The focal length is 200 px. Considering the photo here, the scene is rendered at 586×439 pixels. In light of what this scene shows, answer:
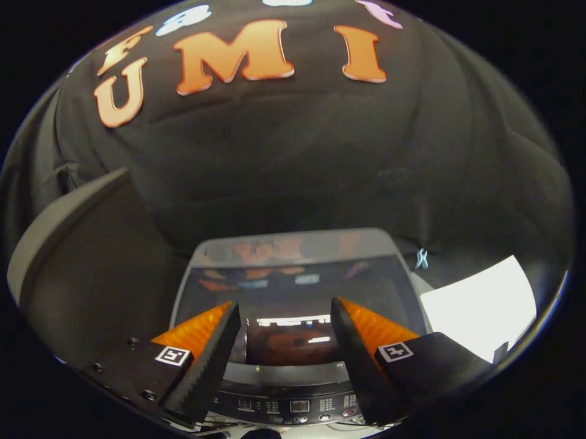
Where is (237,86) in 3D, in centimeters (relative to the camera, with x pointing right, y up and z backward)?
(-17.4, 49.6, -47.2)

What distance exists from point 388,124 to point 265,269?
0.715 m

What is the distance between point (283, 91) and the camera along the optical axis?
1.658ft

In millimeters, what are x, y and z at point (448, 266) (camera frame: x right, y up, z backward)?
(1126, -378, -1030)

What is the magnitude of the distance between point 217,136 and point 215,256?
1.606ft

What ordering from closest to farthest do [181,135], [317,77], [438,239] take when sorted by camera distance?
[317,77] → [181,135] → [438,239]

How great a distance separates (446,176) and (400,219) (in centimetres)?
38.5

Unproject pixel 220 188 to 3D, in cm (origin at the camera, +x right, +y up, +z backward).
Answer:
(-27.3, 13.5, -70.3)

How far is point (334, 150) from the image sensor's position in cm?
65.5

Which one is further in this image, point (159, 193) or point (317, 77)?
point (159, 193)

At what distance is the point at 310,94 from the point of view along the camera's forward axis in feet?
1.701

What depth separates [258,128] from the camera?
0.582m

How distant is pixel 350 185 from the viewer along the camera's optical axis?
2.456 ft

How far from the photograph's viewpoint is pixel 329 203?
2.608ft

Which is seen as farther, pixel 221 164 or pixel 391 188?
pixel 391 188

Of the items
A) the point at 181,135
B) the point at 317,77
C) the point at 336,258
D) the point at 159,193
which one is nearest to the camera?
the point at 336,258

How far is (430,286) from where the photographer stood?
1.095 m

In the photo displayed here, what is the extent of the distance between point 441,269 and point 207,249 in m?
1.472

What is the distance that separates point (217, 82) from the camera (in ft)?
1.466

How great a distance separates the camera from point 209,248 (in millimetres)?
338

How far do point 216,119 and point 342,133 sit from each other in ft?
1.427

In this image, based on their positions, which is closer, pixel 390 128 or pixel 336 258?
pixel 336 258

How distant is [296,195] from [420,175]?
58.6cm
